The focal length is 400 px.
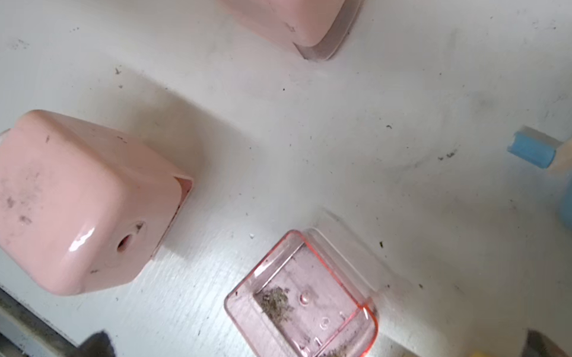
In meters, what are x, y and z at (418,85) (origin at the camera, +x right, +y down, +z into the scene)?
(0.075, -0.049, 0.216)

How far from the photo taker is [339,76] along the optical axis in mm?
226

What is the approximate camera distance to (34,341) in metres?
0.253

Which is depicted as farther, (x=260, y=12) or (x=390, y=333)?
(x=390, y=333)

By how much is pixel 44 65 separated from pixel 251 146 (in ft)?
0.510

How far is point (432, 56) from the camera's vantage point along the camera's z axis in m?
0.215

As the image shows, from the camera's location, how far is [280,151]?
230mm

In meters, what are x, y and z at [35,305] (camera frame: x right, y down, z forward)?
(-0.148, 0.069, 0.257)

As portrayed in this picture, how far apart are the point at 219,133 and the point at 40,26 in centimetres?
15.2

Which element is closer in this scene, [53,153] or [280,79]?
[53,153]

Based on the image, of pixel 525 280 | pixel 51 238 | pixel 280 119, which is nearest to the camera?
pixel 51 238

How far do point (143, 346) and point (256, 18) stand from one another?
17.9cm

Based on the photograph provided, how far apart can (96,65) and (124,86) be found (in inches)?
1.03

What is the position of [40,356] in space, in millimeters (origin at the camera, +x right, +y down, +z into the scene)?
(-141, 94, 252)

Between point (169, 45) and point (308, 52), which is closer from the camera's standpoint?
point (308, 52)

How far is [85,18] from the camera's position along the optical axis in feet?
0.884

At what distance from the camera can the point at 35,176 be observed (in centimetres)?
17.4

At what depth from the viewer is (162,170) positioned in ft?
0.711

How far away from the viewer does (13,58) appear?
278 mm

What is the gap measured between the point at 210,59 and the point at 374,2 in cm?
10.5

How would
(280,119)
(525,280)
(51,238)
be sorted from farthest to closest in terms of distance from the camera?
(280,119) > (525,280) > (51,238)

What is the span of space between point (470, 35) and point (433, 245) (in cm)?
11.0

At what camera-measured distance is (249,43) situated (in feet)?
0.790
